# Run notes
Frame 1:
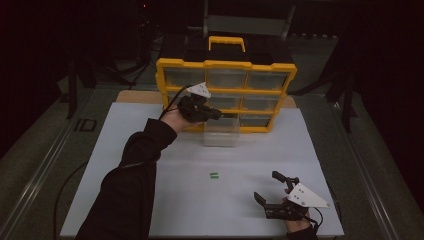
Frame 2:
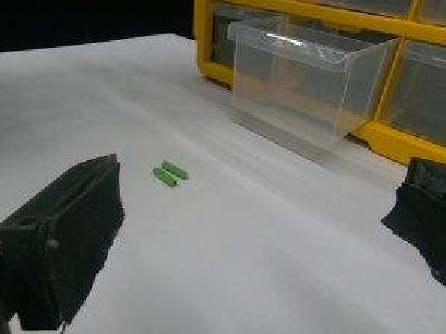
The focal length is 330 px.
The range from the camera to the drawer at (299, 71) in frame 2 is 0.264 meters.
